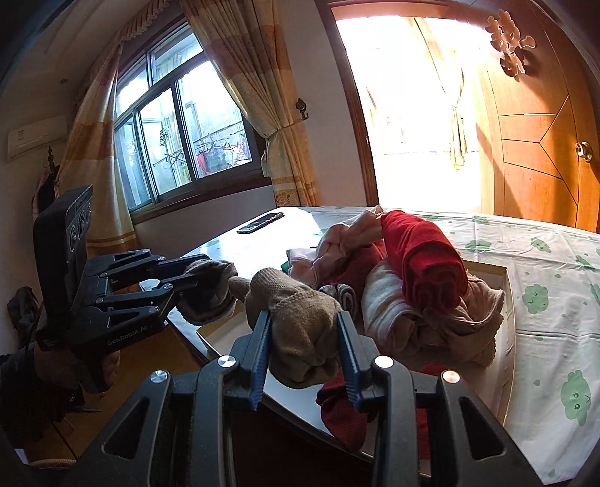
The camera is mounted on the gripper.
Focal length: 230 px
Give me the depth of the surface at (193, 95). Round it.
1.2 m.
What's the distance between the surface at (106, 248) and the surface at (193, 95)? Round it.
1.3 m.
need distance the surface at (138, 268) to the surface at (389, 215)
Round it.
0.3 m.
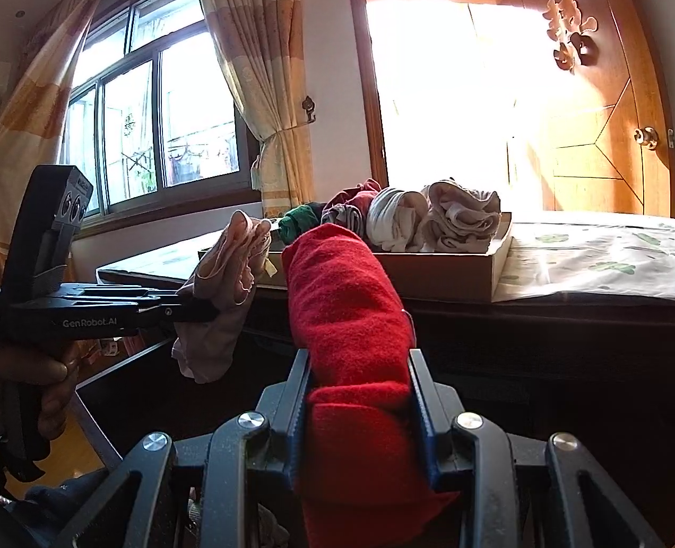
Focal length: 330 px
Give me the depth of the wooden door at (603, 111). Round it.
0.7 m.
What's the distance between the surface at (325, 193) and the wooden door at (603, 111)? Round it.
1.2 m.
need distance the surface at (594, 199) to the surface at (410, 251)
Round it.
1.0 m.
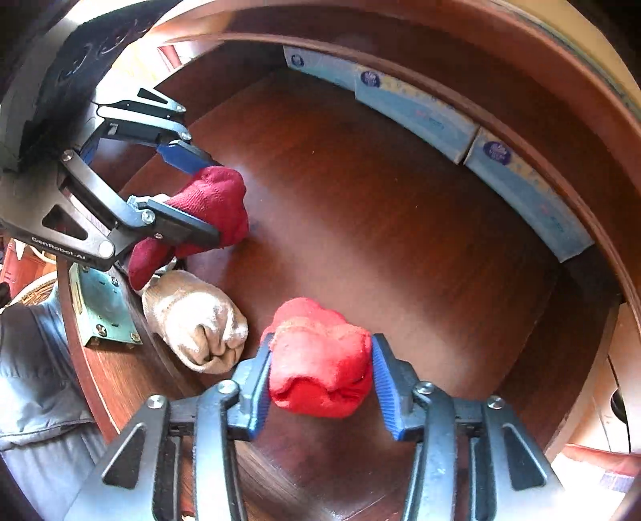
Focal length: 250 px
Give me the depth of the drawer at (361, 168). Round it.
0.2 m.
What's the distance between the surface at (204, 421) and the drawer at (361, 168)? Round it.
0.2 m.
need distance the surface at (280, 375) to the surface at (280, 253)
Round it.
0.1 m.
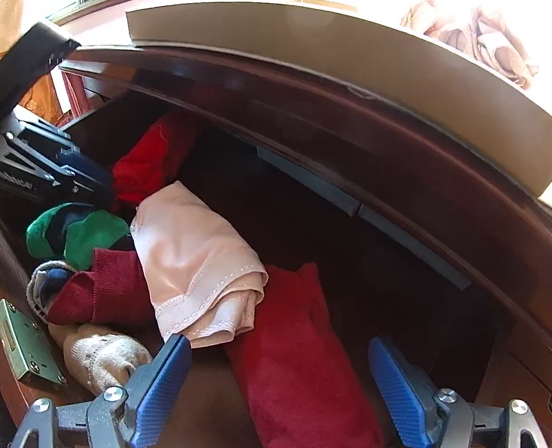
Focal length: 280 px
Give me the depth of the dark red rolled cloth at (302, 385). Round it.
0.2 m.
What's the distance between the surface at (132, 398) and the surface at (229, 431)? Round it.
0.2 m.
